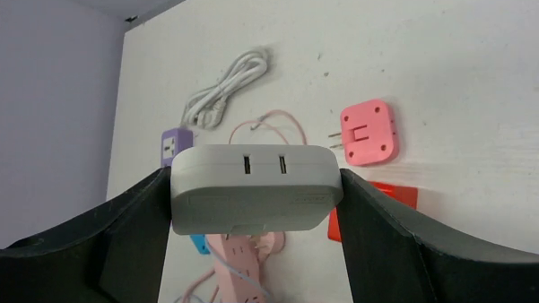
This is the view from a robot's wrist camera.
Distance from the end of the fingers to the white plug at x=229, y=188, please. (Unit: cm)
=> 3.0cm
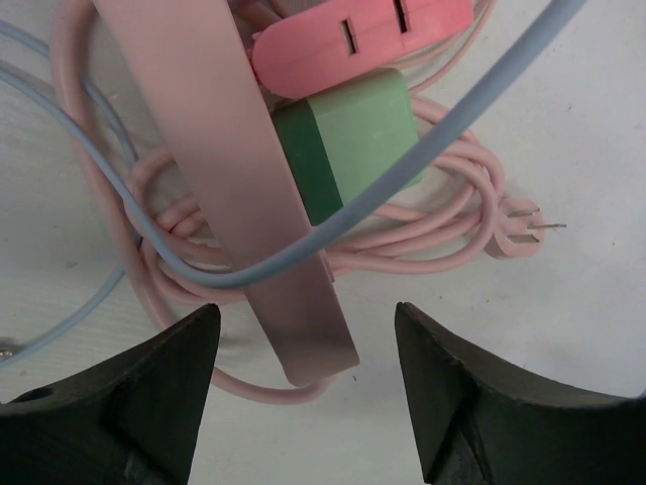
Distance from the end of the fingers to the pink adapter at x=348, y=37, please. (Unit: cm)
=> 9.4cm
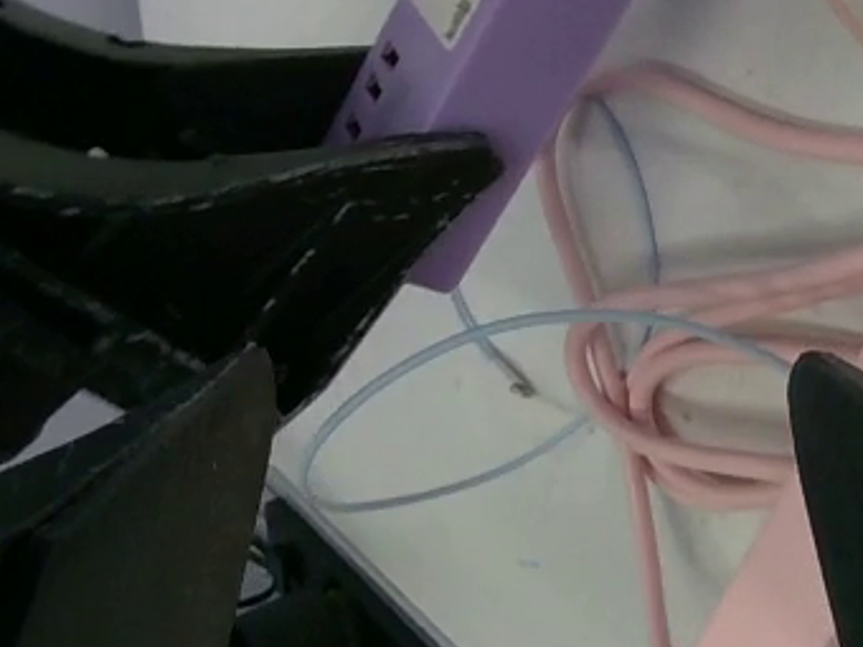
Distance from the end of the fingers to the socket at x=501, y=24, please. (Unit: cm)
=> 9.9cm
